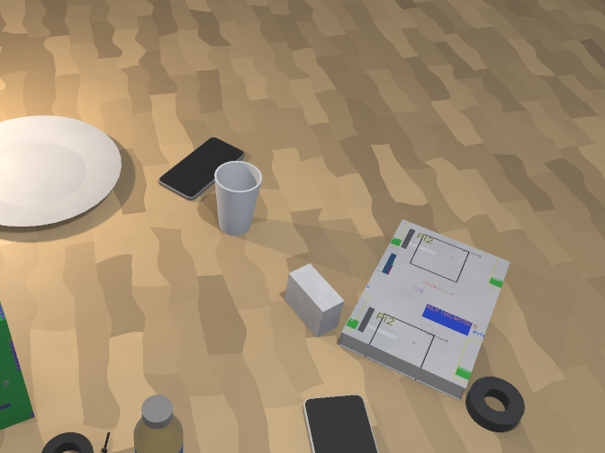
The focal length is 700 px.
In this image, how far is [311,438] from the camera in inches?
32.75

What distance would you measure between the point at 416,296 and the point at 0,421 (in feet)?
1.82

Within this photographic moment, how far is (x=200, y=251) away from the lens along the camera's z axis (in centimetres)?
102.9

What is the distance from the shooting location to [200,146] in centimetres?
118.6

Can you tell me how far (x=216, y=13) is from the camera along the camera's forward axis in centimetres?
152.5

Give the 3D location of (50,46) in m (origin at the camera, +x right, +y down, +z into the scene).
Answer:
(-0.499, -0.359, 1.363)

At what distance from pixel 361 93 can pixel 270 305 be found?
0.57 m

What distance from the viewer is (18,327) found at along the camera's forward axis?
2.937 ft

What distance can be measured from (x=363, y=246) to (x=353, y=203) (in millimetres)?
96

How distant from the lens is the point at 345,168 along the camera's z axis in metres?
1.20

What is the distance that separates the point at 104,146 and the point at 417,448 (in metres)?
0.68

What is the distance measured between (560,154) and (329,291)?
61.3 cm

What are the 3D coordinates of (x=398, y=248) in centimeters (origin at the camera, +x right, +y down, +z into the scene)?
(14.1, 3.2, 104.3)

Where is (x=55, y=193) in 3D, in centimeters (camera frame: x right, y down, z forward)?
(-38.5, -5.1, 107.1)

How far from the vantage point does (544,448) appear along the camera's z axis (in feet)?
2.86

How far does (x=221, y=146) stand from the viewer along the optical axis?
3.918 feet

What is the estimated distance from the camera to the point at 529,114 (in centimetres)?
138.6
